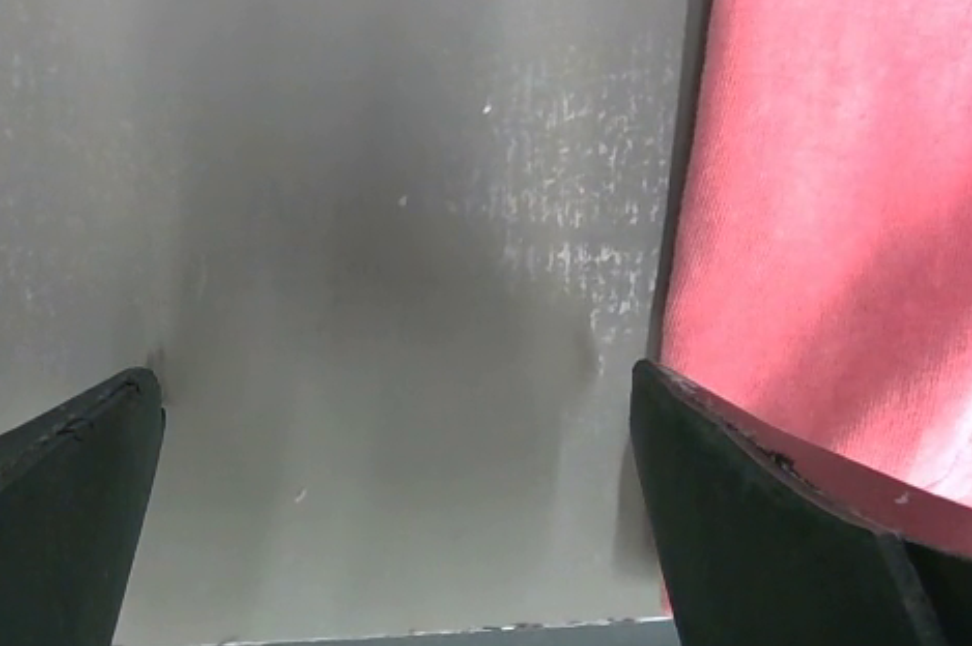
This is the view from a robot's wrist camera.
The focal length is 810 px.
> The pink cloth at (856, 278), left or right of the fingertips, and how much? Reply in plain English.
To be in line with the pink cloth at (856, 278), the fingertips should slide 8.9 cm right.
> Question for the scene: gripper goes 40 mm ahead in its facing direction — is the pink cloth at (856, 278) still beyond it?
no
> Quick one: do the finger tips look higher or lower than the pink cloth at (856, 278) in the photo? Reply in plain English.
The finger tips are lower in the photo.
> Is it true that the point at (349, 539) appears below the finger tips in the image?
Yes.
